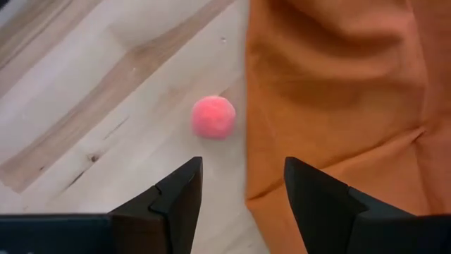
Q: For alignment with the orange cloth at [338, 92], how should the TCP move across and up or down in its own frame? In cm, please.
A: 6.8 right and 2.5 up
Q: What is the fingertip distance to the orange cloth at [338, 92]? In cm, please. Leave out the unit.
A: 9.6
